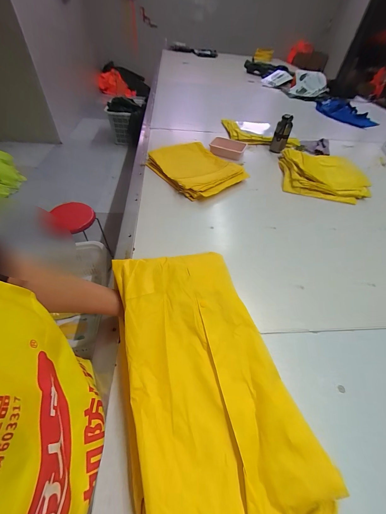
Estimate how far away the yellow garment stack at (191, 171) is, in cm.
96.1
